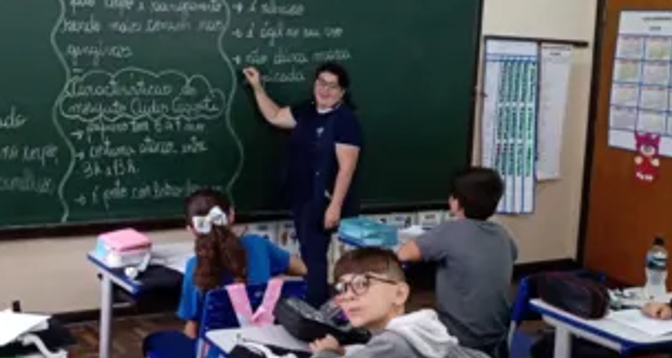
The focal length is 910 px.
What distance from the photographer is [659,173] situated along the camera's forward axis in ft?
18.7

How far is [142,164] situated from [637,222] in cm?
310

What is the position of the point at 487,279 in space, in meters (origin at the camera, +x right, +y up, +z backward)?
(0.47, -0.32, -3.12)

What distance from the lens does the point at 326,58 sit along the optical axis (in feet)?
15.9

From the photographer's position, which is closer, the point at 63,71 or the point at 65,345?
the point at 65,345

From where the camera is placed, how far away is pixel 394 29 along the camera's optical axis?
16.7 ft

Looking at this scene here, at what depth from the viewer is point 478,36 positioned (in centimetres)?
546

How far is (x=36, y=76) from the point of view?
3875mm

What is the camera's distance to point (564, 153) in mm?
6101

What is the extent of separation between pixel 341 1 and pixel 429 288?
5.83ft

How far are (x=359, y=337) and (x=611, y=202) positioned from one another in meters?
3.77

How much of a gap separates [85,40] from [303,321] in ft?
6.71

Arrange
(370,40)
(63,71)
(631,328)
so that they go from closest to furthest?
(631,328)
(63,71)
(370,40)

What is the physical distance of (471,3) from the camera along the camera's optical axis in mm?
5385

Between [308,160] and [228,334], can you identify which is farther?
[308,160]

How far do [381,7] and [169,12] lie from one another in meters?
1.30

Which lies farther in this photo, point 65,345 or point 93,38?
point 93,38

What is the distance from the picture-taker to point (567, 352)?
3219mm

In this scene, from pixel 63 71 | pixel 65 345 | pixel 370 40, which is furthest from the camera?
pixel 370 40

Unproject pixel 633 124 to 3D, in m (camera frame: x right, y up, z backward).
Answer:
(1.73, 0.34, -5.87)

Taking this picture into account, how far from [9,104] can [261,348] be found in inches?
79.4

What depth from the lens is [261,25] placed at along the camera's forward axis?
457 cm

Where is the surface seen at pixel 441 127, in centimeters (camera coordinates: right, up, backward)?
(58, 30, -540)
